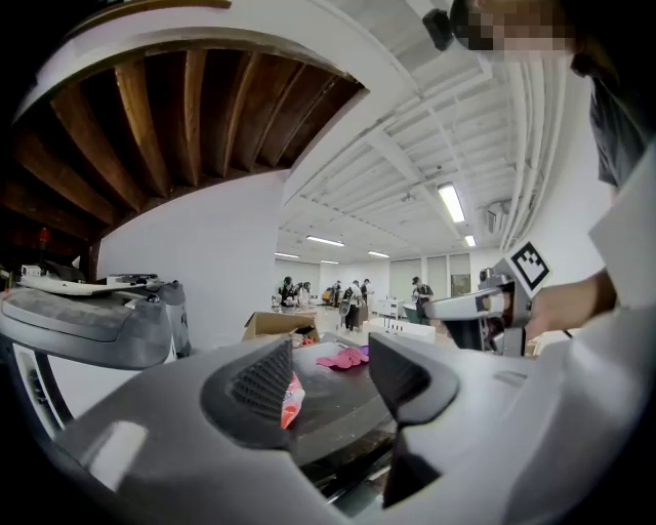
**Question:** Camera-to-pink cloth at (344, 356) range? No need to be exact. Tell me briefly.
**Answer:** Roughly 2 feet from the viewpoint.

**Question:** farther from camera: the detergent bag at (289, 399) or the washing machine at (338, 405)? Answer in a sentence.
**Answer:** The washing machine is more distant.

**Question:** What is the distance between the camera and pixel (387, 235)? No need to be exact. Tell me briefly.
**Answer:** Maybe 13 feet.

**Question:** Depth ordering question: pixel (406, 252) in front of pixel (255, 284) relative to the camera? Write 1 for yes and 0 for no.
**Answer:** 0

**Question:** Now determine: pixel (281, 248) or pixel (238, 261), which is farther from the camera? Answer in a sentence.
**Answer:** Pixel (281, 248) lies farther out.

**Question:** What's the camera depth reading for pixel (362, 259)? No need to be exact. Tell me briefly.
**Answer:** Close to 17 feet.

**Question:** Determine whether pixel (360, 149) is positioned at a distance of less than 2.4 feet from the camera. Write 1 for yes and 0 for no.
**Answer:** 0

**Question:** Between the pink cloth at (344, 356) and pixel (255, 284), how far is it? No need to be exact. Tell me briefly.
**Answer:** 4 feet

